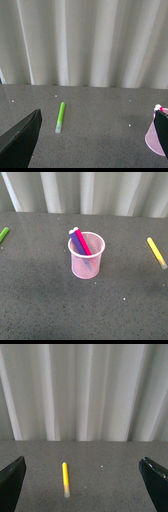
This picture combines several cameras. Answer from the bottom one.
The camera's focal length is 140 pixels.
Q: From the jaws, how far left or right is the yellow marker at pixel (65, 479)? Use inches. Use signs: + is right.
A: -0.7
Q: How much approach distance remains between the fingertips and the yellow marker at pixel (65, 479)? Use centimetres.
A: 22.0
